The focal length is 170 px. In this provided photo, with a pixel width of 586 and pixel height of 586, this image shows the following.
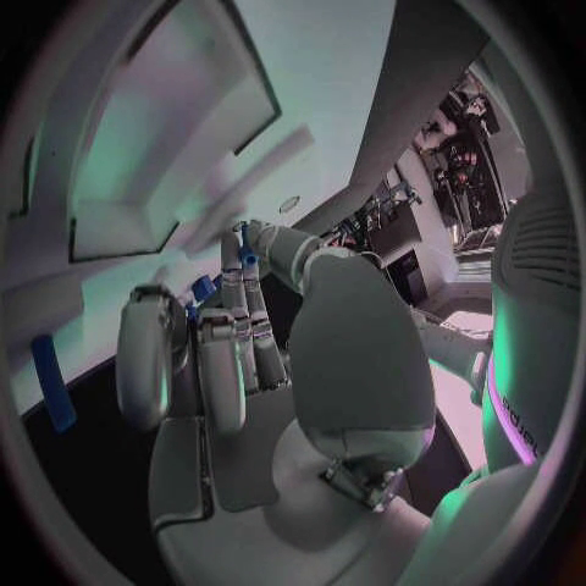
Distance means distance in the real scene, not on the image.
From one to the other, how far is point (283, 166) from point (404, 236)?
1.551 m

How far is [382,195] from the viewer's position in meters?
1.214

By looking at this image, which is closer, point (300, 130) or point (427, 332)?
point (300, 130)

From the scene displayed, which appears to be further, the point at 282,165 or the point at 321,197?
the point at 321,197

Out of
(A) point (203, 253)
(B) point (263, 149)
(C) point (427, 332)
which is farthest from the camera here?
(C) point (427, 332)

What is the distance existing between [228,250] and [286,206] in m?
0.065

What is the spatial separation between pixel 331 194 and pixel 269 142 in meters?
0.167

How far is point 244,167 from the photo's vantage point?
76 mm

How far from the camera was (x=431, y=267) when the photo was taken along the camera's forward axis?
231.8 centimetres

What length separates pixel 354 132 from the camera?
97 millimetres

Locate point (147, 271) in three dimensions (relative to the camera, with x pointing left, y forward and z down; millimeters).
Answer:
(99, 89, -12)

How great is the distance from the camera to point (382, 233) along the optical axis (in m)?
1.325

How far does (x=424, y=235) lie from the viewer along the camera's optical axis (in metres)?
2.229

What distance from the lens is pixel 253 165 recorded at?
7.8cm

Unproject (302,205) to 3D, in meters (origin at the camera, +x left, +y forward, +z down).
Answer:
(-0.016, 0.180, -0.081)

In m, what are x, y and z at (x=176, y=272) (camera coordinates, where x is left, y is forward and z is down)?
(0.097, 0.122, -0.014)

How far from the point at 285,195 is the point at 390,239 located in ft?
4.968

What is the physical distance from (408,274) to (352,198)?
299.8 cm

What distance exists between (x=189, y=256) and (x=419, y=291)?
3.467 metres

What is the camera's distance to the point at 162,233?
0.053m

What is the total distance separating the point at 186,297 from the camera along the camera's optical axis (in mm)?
183

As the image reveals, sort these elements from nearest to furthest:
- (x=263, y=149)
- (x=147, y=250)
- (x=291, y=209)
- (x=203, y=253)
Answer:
1. (x=147, y=250)
2. (x=263, y=149)
3. (x=203, y=253)
4. (x=291, y=209)

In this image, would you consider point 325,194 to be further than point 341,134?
Yes
